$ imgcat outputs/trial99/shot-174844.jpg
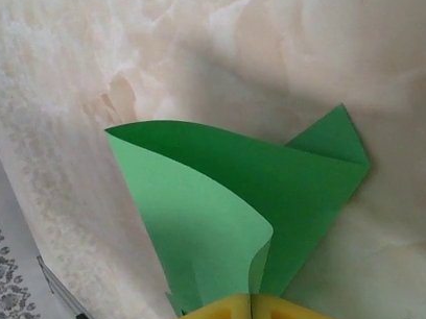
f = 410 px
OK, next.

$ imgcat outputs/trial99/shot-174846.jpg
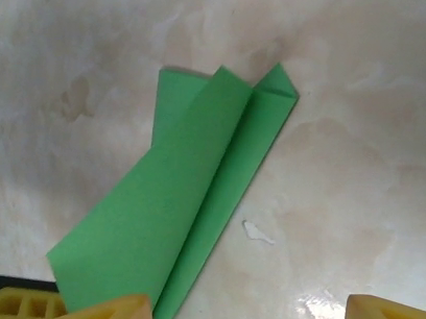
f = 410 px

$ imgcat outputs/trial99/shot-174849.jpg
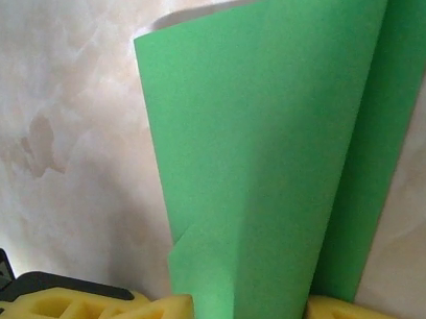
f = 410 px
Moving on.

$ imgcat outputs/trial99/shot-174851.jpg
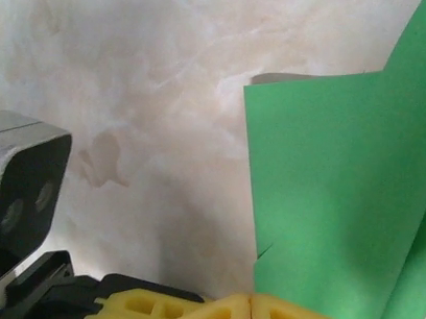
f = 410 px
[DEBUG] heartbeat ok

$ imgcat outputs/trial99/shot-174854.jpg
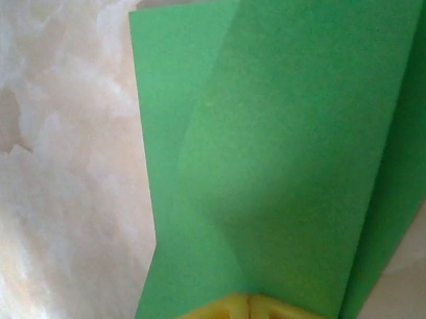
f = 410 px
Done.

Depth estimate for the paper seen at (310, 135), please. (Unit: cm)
6.8 centimeters

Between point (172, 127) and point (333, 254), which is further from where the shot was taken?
Point (172, 127)

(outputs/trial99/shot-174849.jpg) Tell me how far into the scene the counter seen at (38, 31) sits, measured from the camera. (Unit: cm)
17.2 centimeters

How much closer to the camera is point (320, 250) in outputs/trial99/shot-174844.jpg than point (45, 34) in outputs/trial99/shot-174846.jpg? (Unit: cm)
17.0 centimeters

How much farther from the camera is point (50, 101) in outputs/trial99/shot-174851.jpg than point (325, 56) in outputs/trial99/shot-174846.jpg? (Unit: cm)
10.9 centimeters

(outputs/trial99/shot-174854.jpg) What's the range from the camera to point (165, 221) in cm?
10.9 centimeters

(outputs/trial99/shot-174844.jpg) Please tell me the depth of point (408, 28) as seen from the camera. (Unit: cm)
7.8 centimeters

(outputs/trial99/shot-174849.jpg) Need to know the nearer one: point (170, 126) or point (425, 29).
Point (425, 29)

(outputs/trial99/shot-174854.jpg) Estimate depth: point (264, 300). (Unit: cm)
8.4 centimeters

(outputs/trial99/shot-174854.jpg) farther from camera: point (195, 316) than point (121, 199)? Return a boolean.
False

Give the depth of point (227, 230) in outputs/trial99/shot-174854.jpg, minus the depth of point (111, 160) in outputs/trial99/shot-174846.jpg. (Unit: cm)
-15.4 centimeters

